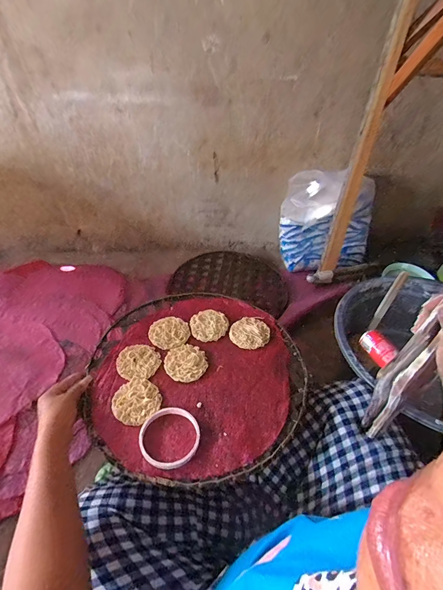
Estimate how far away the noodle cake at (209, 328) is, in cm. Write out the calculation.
Endpoints: (189, 325), (229, 325)
Physical span ~ 8.1 cm
Apparent span = 229 - 189 = 40 px
Focal length ~ 310 px
Depth = focal length * physical span / apparent span = 310 * 8.1 / 40 = 62.8 cm
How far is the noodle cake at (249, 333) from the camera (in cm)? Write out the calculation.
Endpoints: (228, 334), (271, 334)
Physical span ~ 8.5 cm
Apparent span = 271 - 228 = 43 px
Depth = focal length * physical span / apparent span = 310 * 8.5 / 43 = 61.3 cm
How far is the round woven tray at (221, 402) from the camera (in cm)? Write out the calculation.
Endpoints: (88, 392), (307, 390)
Physical span ~ 39.3 cm
Apparent span = sqrt((307 - 88)**2 + (392 - 390)**2) = 219 px
Depth = focal length * physical span / apparent span = 310 * 39.3 / 219 = 55.6 cm
